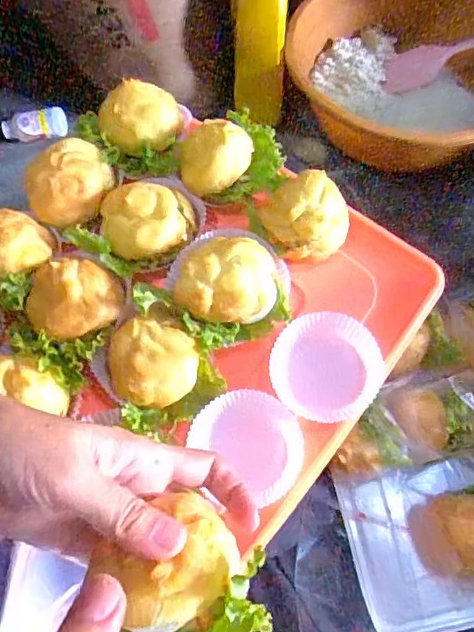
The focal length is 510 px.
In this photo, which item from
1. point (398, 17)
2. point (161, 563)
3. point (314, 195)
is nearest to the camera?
point (161, 563)

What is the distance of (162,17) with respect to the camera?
551 millimetres

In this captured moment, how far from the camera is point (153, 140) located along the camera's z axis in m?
0.385

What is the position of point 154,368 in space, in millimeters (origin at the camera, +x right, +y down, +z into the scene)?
(-52, 33, 324)

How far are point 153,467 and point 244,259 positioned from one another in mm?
142

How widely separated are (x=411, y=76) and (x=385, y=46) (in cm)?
5.6

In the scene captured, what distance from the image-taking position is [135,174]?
39.5cm

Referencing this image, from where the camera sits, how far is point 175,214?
1.157 feet

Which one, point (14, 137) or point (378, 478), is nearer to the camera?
point (378, 478)

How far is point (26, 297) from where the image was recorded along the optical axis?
1.137ft

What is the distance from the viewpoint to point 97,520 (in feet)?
0.686

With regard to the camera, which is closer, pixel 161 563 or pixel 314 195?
pixel 161 563

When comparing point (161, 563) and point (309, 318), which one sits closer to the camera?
point (161, 563)

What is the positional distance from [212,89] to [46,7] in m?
0.201

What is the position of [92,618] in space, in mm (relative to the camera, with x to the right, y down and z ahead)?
(-52, 110, 190)

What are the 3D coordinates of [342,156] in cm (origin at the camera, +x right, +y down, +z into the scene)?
(12.9, -19.6, 61.4)

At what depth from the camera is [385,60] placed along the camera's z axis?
0.645 m

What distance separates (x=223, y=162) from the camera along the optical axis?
14.28 inches

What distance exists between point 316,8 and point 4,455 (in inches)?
24.55

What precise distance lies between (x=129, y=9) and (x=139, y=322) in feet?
1.312

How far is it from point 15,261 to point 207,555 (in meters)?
0.236

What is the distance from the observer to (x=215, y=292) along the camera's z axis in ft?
1.068

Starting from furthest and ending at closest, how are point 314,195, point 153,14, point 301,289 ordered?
point 153,14 > point 301,289 > point 314,195
